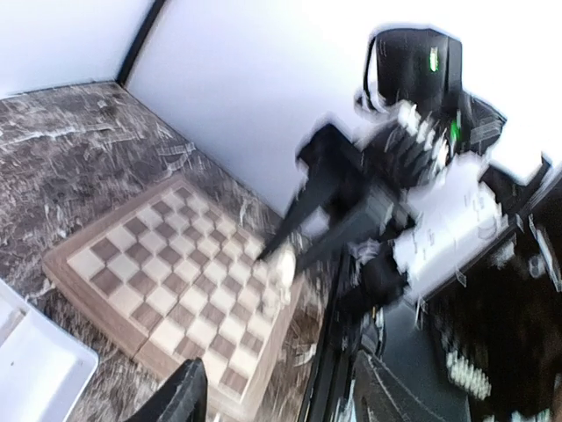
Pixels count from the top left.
(1) Point to the board. Write 'N/A' for anything that's not in the picture.
Solution: 158,272
